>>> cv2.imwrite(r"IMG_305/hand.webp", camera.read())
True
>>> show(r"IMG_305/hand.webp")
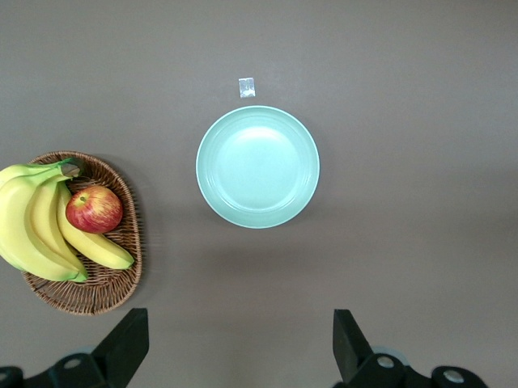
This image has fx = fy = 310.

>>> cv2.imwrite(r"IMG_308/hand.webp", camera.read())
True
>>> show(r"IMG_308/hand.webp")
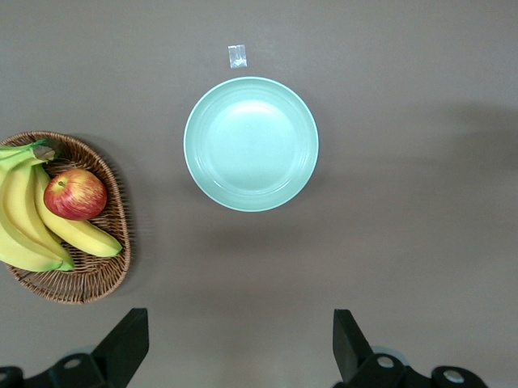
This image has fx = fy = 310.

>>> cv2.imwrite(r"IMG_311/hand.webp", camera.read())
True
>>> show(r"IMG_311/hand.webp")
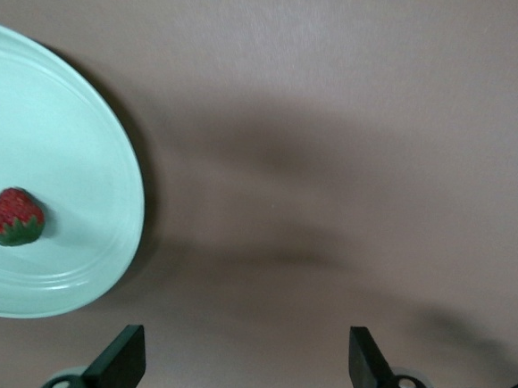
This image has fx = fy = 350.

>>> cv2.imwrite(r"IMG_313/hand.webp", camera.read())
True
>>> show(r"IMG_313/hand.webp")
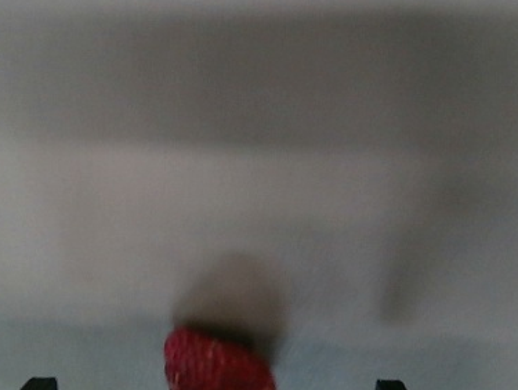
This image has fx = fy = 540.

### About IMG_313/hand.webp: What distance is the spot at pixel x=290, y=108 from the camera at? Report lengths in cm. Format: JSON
{"answer_cm": 12.3}

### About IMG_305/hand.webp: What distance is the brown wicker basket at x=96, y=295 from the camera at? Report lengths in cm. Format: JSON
{"answer_cm": 54.5}

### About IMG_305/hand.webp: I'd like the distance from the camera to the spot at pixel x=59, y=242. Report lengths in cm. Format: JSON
{"answer_cm": 48.0}

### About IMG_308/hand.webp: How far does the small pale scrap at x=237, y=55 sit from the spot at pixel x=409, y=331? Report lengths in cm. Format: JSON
{"answer_cm": 56.0}

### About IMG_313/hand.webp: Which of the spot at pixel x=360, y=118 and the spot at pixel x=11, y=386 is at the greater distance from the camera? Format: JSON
{"answer": "spot at pixel x=11, y=386"}

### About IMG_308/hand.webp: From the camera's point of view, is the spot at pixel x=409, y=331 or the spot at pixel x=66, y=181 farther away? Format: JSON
{"answer": "spot at pixel x=409, y=331"}

